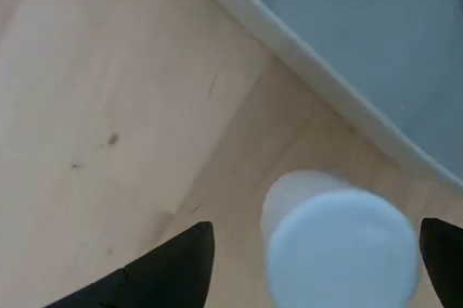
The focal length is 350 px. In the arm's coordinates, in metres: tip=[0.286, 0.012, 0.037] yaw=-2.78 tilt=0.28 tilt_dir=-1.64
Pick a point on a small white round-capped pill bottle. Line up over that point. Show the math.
Small white round-capped pill bottle: pixel (339, 258)
Going straight down, the gripper lands at: (315, 230)
Error right in the picture ~ -0.002 m
Error up in the picture ~ 0.002 m
Picture right, in the arm's axes = (cos(yaw), sin(yaw)) = (cos(-2.78), sin(-2.78)) = (-0.935, -0.354)
Picture up, in the arm's axes = (-sin(yaw), cos(yaw)) = (0.354, -0.935)
Move = error right * picture right + error up * picture up = -0.002 * (-0.935, -0.354) + 0.002 * (0.354, -0.935) = (0.003, -0.001) m
New position = tip + move = (0.286, 0.012) + (0.003, -0.001) = (0.289, 0.011) m
Distance to move = sqrt(0.003**2 + (-0.001)**2) = 0.003 m
Lined up already (within 0.02 m)? 0.003 < 0.02, so yes
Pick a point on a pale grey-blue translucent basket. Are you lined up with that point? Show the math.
Pale grey-blue translucent basket: pixel (368, 100)
Going straight down, the gripper lands at: (315, 230)
Error right in the picture ~ 0.031 m
Error up in the picture ~ 0.044 m
Picture right, in the arm's axes = (cos(yaw), sin(yaw)) = (cos(-2.78), sin(-2.78)) = (-0.935, -0.354)
Picture up, in the arm's axes = (-sin(yaw), cos(yaw)) = (0.354, -0.935)
Move = error right * picture right + error up * picture up = 0.031 * (-0.935, -0.354) + 0.044 * (0.354, -0.935) = (-0.013, -0.052) m
New position = tip + move = (0.286, 0.012) + (-0.013, -0.052) = (0.273, -0.040) m
Distance to move = sqrt((-0.013)**2 + (-0.052)**2) = 0.054 m
Lined up (within 0.02 m)? 0.054 >= 0.02, so no
